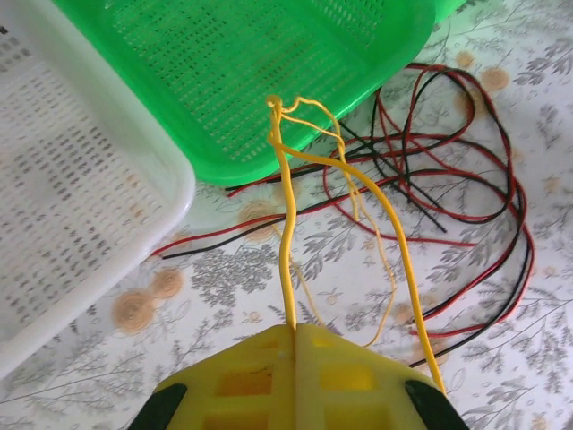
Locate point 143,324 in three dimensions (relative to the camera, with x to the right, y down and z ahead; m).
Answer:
(-0.137, 0.102, 0.326)

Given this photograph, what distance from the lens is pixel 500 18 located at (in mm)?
397

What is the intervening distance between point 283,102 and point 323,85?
4.8 cm

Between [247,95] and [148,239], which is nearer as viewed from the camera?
[148,239]

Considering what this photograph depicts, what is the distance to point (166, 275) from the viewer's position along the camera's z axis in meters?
0.337

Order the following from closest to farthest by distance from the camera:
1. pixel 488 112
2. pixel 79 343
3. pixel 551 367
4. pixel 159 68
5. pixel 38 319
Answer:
pixel 38 319 < pixel 551 367 < pixel 79 343 < pixel 488 112 < pixel 159 68

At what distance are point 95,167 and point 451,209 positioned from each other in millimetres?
368

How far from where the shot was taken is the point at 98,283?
0.230m

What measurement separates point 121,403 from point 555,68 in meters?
0.553

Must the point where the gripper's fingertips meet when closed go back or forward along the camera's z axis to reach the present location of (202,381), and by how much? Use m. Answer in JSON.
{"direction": "back", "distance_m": 0.028}

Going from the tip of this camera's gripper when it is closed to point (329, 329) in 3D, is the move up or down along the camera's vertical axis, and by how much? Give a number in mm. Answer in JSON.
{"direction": "down", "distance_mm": 69}

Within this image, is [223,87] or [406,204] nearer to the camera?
[406,204]

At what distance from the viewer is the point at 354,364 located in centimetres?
7.1

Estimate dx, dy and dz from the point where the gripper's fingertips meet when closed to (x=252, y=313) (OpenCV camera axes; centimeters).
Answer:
(-3.6, 5.7, 23.0)

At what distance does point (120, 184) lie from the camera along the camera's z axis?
0.360 m

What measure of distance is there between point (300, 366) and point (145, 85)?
0.396 metres

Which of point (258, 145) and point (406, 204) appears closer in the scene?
point (406, 204)

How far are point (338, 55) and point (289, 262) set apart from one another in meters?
0.237

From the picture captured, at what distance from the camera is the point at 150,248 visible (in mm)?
239

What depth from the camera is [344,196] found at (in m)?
0.338

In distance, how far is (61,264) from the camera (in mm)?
340

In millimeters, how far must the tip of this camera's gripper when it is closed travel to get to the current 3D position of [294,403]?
36

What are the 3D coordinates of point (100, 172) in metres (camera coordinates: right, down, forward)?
(-0.199, -0.045, 0.365)

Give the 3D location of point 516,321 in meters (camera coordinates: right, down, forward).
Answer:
(0.203, 0.095, 0.310)

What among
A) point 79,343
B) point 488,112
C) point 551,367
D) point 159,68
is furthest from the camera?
point 159,68

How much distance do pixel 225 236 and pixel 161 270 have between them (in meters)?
0.070

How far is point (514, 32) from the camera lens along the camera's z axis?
1.284 ft
